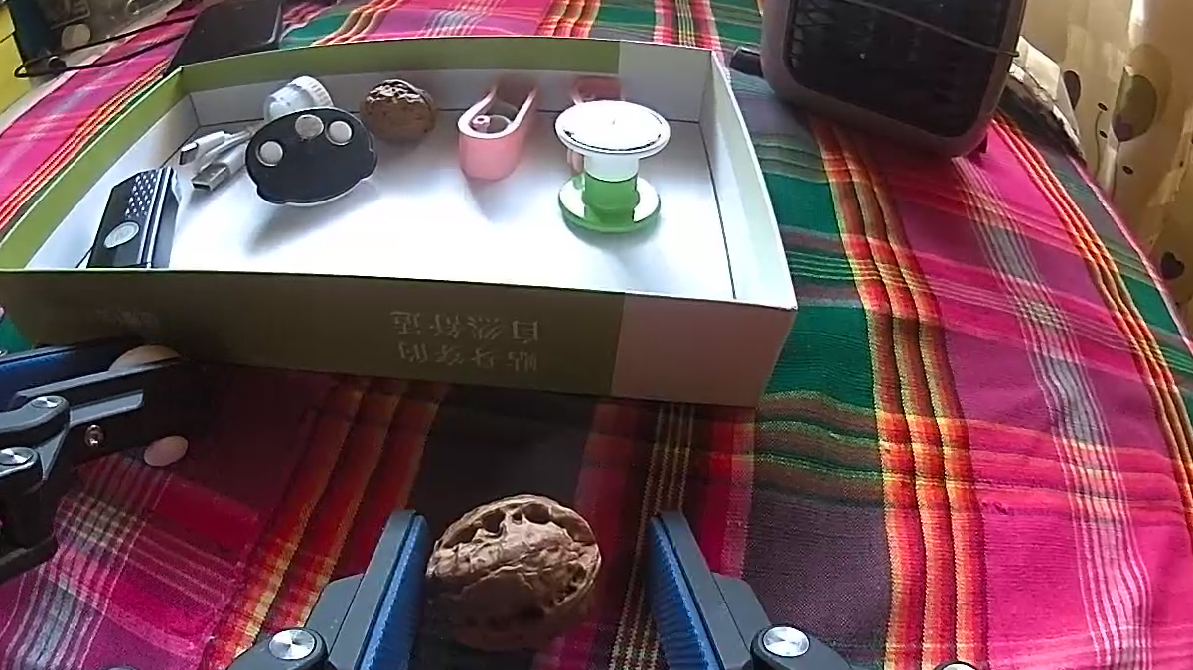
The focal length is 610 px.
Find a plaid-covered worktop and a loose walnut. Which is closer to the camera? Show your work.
Plaid-covered worktop: at (981, 402), depth ≈ 14.6 cm
Loose walnut: at (514, 569), depth ≈ 9.8 cm
Depths: 9.8 < 14.6
Answer: loose walnut
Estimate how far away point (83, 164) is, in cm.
18.2
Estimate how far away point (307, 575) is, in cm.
12.2
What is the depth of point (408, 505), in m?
0.133
